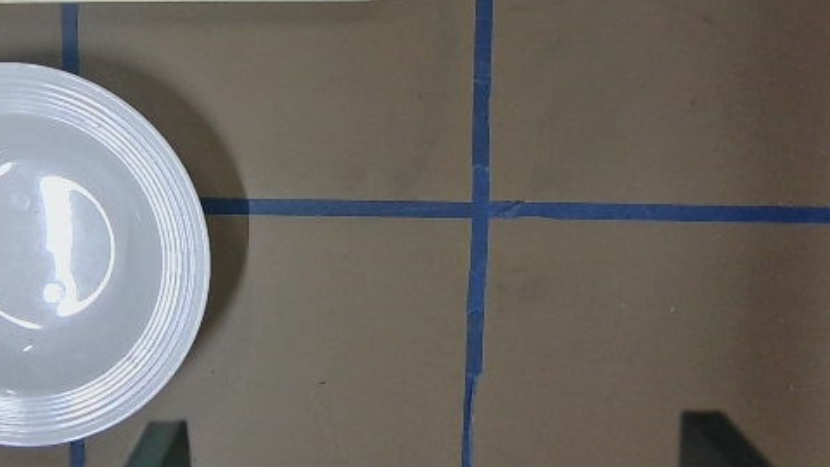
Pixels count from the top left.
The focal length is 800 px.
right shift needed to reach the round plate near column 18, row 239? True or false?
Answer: false
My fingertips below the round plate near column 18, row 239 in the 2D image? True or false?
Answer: true
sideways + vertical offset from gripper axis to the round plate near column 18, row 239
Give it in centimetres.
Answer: left by 22.6 cm / down by 3.0 cm
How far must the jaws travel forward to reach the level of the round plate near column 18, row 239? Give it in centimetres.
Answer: 32.2 cm
